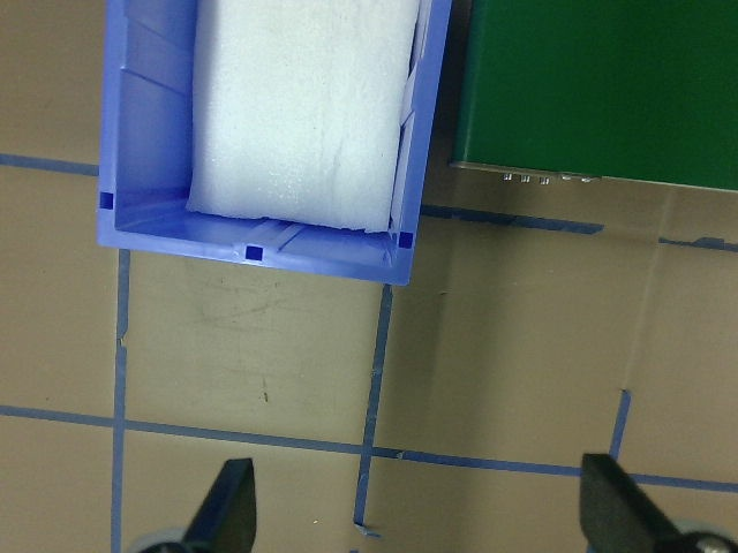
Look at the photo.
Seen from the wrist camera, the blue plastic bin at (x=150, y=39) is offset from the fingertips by 15.6 cm left.
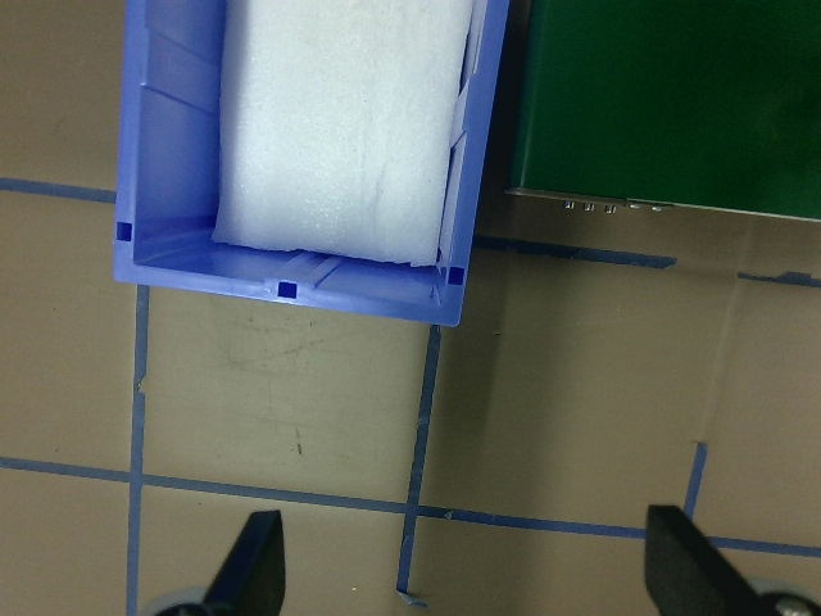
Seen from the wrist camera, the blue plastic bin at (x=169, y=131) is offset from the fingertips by 16.0 cm left.
